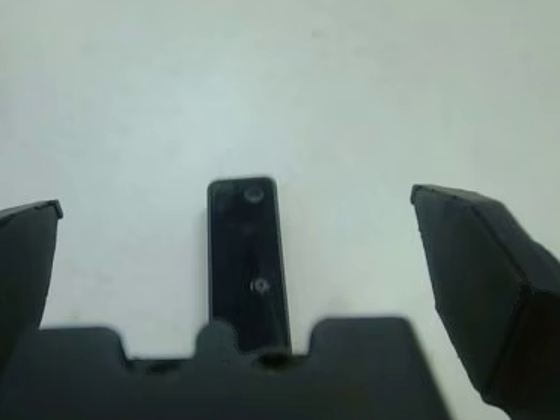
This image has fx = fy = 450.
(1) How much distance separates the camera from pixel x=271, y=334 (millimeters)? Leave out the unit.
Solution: 153
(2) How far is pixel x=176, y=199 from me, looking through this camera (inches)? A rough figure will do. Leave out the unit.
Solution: 7
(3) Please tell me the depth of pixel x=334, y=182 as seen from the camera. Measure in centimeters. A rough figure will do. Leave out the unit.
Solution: 19
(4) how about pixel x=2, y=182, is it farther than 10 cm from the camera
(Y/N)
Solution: Y
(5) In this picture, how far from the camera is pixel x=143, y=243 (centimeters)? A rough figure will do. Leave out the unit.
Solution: 18
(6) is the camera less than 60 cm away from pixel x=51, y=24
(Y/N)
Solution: Y
